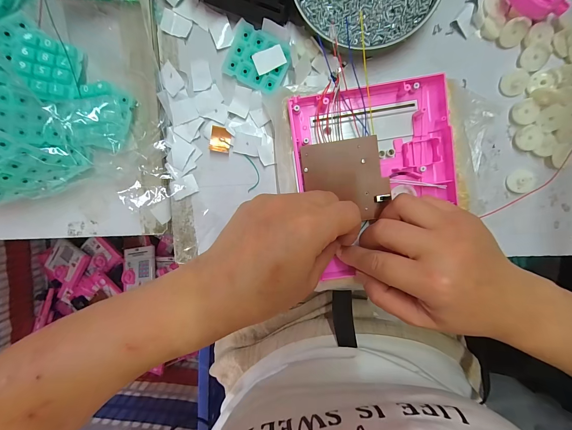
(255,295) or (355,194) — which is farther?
(355,194)

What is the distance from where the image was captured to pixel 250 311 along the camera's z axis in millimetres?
157

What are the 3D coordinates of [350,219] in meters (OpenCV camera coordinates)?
(0.044, 0.003, 0.179)

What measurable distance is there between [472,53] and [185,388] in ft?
2.488

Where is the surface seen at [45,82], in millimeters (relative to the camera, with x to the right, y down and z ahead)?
(-222, -122, 241)

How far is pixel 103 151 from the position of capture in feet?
0.830

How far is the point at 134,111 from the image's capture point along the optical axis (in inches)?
10.38

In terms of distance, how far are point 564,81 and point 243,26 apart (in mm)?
304

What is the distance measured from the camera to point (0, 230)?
304mm

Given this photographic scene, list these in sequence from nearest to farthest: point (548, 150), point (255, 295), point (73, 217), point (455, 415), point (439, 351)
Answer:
point (255, 295) → point (455, 415) → point (548, 150) → point (73, 217) → point (439, 351)

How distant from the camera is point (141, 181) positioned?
0.272 m

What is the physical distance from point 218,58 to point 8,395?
306 mm

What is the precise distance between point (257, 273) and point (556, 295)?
0.700ft

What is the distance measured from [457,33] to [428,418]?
0.326 meters

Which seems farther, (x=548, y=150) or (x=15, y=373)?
(x=548, y=150)

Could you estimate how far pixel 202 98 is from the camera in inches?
10.57

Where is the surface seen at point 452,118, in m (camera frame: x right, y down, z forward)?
(0.143, -0.082, 0.224)

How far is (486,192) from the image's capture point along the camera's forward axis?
0.266m

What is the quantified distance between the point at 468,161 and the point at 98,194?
0.355 meters

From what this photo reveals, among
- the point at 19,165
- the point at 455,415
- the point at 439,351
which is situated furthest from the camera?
the point at 439,351

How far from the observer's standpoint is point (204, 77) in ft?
0.875

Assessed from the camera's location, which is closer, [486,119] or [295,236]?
[295,236]

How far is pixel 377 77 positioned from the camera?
0.262 m
